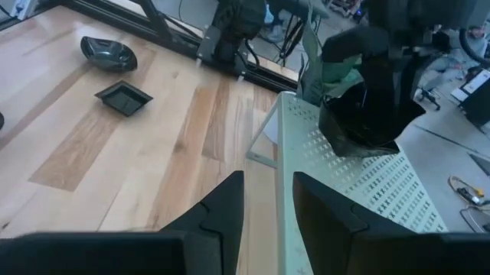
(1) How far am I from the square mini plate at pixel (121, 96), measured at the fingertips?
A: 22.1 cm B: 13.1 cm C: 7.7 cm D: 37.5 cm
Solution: D: 37.5 cm
